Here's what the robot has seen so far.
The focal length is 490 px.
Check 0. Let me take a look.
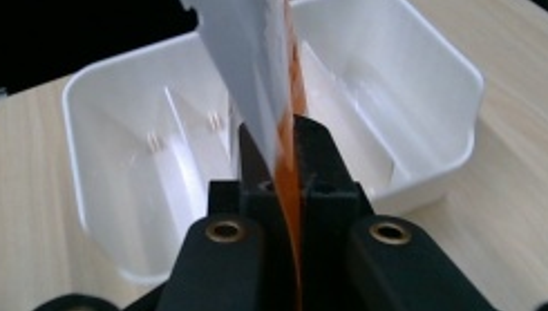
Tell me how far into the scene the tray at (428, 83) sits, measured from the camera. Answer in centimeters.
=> Estimated at 33.3cm.
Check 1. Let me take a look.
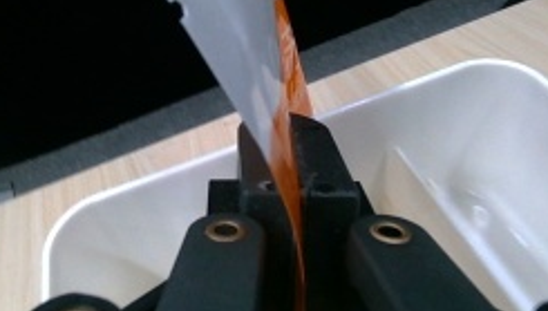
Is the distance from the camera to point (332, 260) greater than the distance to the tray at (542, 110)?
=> nope
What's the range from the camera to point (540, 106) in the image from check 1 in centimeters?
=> Roughly 23.4cm.
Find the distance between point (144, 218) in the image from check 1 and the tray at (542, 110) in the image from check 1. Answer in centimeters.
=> It comes to 19.4cm.
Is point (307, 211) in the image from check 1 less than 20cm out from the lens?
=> yep
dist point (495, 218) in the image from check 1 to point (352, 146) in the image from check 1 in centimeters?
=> It's about 9.8cm.
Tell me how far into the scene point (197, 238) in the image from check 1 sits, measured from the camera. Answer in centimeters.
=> The depth is 7.1cm.
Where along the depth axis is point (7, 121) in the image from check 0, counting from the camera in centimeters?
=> 41.6cm or so.
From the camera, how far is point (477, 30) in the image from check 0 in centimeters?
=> Point (477, 30) in the image from check 0 sits about 44.7cm away.
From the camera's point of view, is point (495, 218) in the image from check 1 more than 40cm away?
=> nope
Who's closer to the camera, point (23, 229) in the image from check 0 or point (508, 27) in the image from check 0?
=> Point (23, 229) in the image from check 0, it seems.
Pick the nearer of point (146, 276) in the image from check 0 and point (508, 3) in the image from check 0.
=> Point (146, 276) in the image from check 0 is closer to the camera.
